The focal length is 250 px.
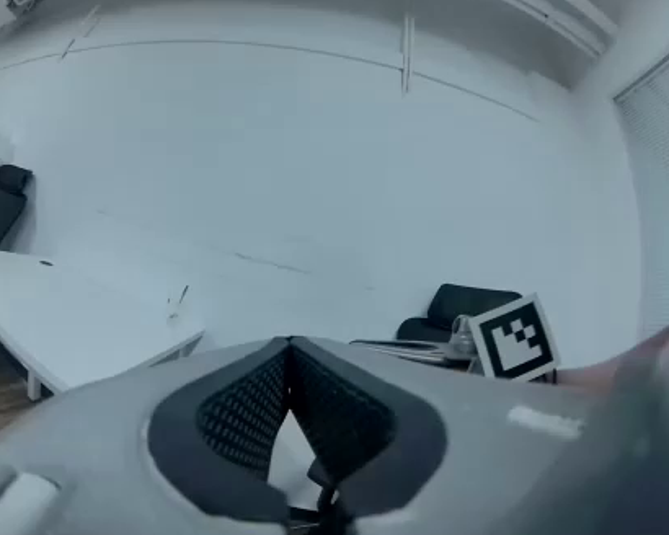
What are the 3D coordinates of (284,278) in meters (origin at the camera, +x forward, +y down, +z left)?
(0.916, 0.043, 0.185)

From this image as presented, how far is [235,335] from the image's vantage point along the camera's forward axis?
0.886m

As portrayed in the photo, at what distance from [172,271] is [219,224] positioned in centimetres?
27.7

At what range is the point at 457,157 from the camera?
1028 millimetres

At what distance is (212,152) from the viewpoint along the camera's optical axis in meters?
0.899

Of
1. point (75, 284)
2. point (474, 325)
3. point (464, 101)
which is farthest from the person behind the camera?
point (464, 101)

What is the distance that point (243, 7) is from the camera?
0.943 m

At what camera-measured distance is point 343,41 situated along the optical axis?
100.4cm

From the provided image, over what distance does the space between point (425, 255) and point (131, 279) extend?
1222mm

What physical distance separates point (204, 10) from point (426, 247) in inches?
77.32

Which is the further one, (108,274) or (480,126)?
(480,126)

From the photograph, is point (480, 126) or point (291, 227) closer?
point (291, 227)

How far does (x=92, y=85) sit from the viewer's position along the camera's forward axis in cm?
81.0

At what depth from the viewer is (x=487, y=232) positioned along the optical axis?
1026mm

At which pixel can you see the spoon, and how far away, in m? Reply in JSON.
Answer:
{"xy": [180, 294], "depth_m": 0.866}

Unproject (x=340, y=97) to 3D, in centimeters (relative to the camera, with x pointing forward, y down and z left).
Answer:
(97.4, -78.5, -4.9)

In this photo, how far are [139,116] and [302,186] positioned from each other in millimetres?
966

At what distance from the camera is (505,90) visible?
3.604 feet
